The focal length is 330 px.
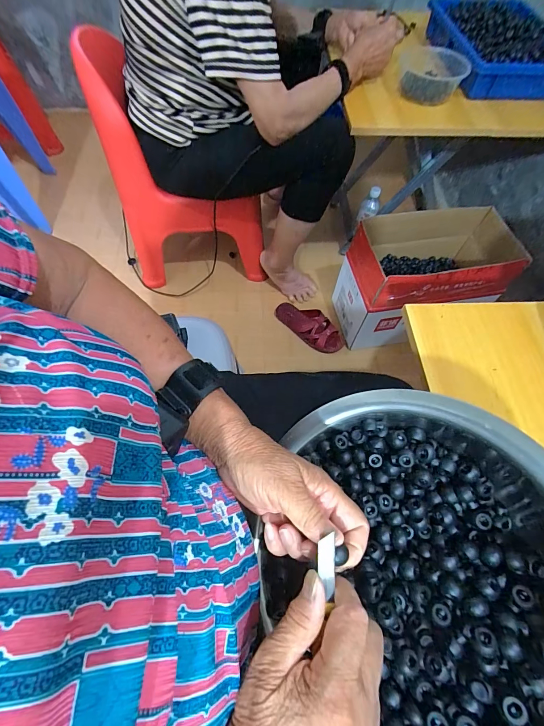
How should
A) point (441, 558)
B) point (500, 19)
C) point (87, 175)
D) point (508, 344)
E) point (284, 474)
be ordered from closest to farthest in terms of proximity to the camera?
point (284, 474)
point (441, 558)
point (508, 344)
point (500, 19)
point (87, 175)

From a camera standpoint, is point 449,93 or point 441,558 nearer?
point 441,558

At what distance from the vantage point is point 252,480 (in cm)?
24.6

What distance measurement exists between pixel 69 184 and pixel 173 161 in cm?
95.7

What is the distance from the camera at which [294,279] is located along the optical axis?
1039 millimetres

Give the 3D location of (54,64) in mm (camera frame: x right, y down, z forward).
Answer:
(-844, -1157, 1264)

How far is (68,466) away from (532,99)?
1105 mm

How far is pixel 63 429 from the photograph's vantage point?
0.494 ft

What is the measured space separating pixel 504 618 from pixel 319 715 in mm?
170

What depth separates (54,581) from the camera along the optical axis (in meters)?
0.127

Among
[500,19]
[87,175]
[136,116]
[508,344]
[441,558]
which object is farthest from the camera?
[87,175]

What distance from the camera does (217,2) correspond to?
50.9 centimetres

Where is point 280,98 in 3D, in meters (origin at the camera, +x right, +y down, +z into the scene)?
(0.017, -0.505, 0.624)

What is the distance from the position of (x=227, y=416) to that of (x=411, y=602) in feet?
0.747

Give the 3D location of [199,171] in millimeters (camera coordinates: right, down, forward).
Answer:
(-172, -452, 773)

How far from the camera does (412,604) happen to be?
0.922 ft

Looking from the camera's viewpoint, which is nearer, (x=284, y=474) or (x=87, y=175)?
(x=284, y=474)

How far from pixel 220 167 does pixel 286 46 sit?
397 millimetres

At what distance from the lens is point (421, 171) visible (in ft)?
3.138

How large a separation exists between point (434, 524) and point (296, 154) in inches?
28.77

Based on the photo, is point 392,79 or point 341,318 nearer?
point 392,79

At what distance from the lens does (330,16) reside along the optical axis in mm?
799

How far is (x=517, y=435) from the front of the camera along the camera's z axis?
25.9 centimetres
